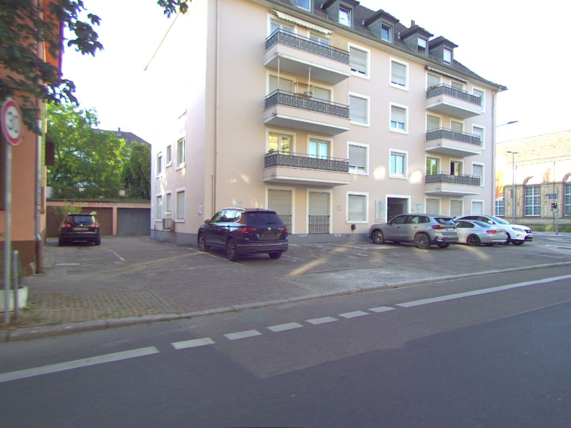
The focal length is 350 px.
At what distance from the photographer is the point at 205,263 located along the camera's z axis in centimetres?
999

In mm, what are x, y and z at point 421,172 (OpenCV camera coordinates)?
(8814, -2607, 23427)

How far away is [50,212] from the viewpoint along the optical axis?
899 inches

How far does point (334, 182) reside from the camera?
744 inches

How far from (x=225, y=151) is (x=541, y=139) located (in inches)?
2364

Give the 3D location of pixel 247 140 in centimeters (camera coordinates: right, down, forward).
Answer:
(-177, -327, 1630)

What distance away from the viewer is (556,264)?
504 inches

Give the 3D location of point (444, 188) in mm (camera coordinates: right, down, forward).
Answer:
(10041, -1557, 22805)

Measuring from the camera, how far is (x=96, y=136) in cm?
3731

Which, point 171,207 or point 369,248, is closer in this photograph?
point 369,248

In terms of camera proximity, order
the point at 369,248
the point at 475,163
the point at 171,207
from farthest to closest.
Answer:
the point at 475,163
the point at 171,207
the point at 369,248

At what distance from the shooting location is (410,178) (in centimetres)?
2282

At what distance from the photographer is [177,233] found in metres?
18.0

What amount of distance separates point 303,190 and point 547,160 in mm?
50315

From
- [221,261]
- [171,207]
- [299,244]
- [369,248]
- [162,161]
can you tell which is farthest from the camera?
[162,161]

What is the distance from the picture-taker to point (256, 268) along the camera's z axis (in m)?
9.65

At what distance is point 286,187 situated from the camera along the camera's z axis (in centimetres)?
1755

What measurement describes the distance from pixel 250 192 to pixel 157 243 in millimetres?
4698

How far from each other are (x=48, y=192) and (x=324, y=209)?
23011 millimetres

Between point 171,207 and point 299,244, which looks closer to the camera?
point 299,244

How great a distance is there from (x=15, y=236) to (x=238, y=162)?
380 inches

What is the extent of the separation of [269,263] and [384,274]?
3233mm

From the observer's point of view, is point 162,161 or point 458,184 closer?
point 162,161
